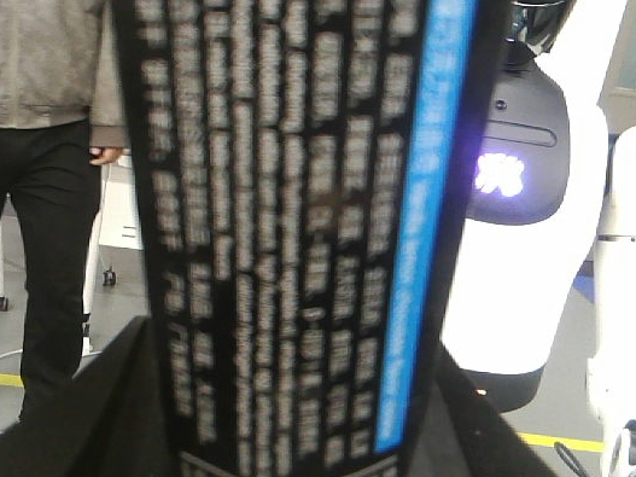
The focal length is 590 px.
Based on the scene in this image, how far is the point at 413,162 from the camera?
2.22 inches

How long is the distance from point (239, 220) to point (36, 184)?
1389mm

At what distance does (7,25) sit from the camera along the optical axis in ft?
3.562

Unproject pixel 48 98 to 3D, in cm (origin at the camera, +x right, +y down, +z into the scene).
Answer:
(-55.1, -28.7, 118.2)

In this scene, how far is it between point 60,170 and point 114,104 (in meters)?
0.191

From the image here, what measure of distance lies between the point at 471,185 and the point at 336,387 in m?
0.026

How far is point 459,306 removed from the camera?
744 mm

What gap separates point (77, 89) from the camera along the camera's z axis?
1231 millimetres

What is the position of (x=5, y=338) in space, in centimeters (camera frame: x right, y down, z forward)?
(-114.8, 36.8, 217.2)

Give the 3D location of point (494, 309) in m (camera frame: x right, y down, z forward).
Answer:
(0.213, 0.085, 0.748)

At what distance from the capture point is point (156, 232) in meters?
0.060

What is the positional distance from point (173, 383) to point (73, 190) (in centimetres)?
139.0

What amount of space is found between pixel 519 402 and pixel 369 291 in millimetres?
808

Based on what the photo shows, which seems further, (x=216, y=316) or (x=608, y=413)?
(x=608, y=413)

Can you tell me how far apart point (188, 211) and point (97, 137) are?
137.7cm

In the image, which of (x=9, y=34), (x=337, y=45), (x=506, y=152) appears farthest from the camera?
(x=9, y=34)

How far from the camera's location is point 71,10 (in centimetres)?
116.3

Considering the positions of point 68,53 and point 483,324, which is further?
point 68,53

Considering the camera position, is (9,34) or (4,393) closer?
(9,34)

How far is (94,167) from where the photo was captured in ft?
4.456

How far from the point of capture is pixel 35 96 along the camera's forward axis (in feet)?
3.812

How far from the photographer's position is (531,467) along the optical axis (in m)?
0.076

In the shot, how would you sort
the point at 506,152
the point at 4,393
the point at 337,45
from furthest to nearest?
the point at 4,393
the point at 506,152
the point at 337,45
